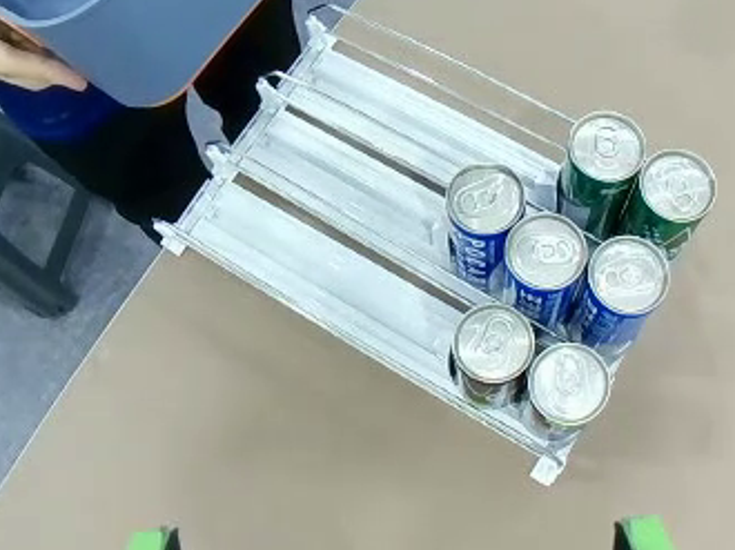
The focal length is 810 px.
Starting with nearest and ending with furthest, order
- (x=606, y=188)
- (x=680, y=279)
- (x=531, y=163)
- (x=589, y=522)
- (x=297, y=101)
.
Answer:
(x=606, y=188), (x=589, y=522), (x=680, y=279), (x=531, y=163), (x=297, y=101)

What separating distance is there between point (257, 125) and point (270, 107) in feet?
0.07

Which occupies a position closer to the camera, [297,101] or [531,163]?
[531,163]

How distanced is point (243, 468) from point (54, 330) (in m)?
1.19

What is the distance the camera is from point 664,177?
19.43 inches

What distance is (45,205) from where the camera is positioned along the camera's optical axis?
5.531ft

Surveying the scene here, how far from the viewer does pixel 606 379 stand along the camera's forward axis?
481 mm

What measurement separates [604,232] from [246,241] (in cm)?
29.3

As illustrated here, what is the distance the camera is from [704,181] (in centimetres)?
49.1

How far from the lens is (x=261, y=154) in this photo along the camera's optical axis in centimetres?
69.1

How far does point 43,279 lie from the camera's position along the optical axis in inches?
61.45

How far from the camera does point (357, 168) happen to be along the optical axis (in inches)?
26.57

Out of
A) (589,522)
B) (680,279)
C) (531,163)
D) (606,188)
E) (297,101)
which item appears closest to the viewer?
(606,188)

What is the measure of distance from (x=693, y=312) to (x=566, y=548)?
21.3 cm

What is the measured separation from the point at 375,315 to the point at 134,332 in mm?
209

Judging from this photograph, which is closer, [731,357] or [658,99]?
[731,357]

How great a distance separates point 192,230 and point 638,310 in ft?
1.25

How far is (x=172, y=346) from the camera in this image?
0.66 metres

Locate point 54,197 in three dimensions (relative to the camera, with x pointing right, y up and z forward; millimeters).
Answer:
(-697, 174, 1690)

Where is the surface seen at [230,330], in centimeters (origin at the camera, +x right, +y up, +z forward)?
(-11.3, -4.6, 65.5)

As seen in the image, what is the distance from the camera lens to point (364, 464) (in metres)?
0.61

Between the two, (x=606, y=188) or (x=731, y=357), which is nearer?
(x=606, y=188)

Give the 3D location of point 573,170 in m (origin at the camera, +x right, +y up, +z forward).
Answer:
(0.136, 0.070, 0.515)
